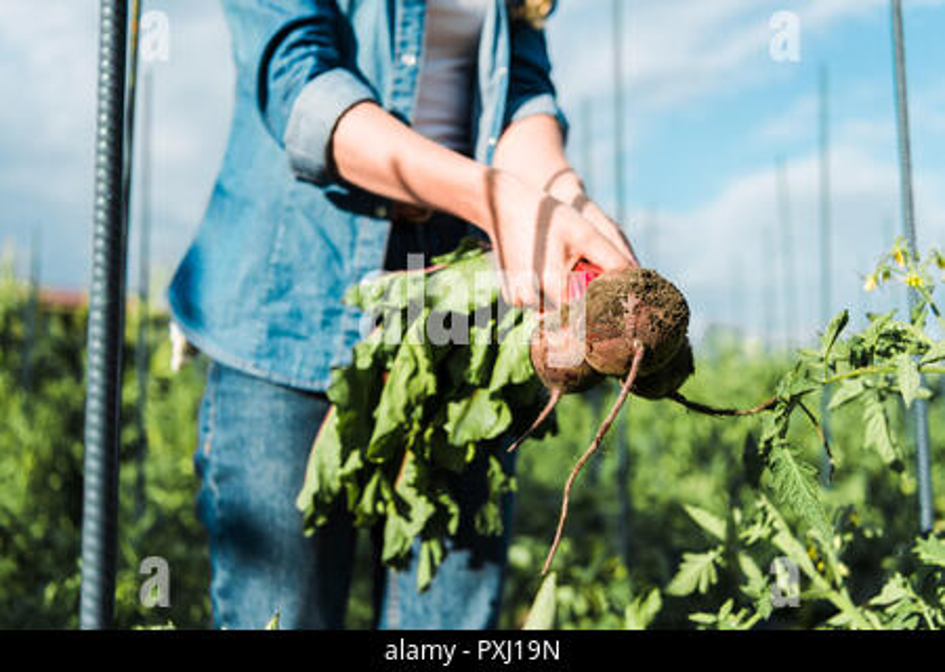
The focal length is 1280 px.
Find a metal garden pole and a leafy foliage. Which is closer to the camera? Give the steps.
Metal garden pole: pixel (143, 292), depth: about 265.2 cm
Leafy foliage: pixel (425, 406), depth: about 114.3 cm
Compare the depths: 114.3 < 265.2
Closer to the camera: leafy foliage
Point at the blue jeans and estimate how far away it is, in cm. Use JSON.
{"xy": [322, 559], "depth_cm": 120.0}
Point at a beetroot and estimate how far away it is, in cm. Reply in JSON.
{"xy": [616, 347], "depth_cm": 98.1}
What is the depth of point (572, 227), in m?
1.002
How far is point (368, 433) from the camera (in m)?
1.143
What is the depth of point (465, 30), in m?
1.201
